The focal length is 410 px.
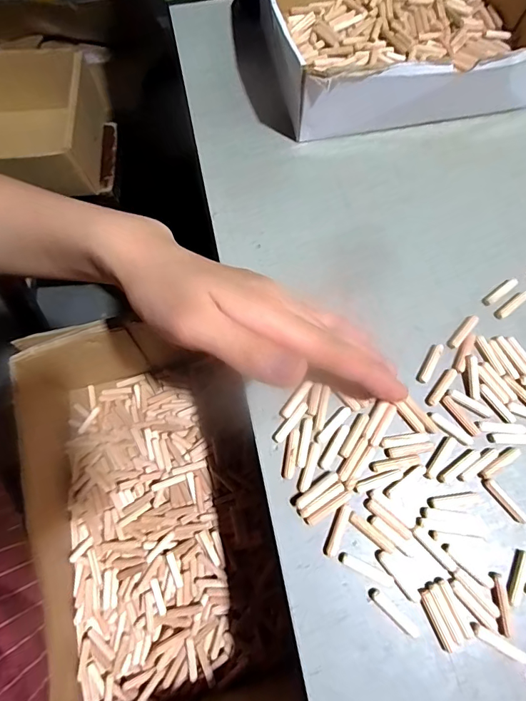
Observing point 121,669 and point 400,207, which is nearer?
point 400,207

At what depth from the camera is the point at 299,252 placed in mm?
304

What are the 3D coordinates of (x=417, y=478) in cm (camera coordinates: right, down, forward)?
(9.4, 7.5, 25.4)

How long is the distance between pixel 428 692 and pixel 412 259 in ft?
0.844

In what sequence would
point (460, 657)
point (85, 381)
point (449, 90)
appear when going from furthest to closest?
point (85, 381) → point (449, 90) → point (460, 657)

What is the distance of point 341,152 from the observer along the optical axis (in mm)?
326

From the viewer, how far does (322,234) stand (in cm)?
30.8

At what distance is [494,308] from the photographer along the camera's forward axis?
286 millimetres

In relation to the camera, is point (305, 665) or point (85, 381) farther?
point (85, 381)

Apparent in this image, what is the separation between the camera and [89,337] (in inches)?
13.89

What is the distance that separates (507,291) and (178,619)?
0.357 m

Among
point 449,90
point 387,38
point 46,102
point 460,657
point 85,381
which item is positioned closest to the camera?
point 460,657

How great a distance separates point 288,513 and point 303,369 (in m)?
0.098

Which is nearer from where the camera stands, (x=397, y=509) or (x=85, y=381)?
(x=397, y=509)

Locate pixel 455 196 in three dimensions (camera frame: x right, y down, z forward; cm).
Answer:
(15.7, -12.7, 32.1)

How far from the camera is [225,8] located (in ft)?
1.227

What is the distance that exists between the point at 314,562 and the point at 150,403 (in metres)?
0.232

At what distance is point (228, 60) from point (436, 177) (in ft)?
0.703

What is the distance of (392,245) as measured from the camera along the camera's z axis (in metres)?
0.305

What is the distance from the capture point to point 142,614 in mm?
353

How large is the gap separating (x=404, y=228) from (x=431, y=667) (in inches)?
10.80

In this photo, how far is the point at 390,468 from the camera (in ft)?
0.835

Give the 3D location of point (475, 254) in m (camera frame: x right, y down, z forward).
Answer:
(0.162, -0.074, 0.303)
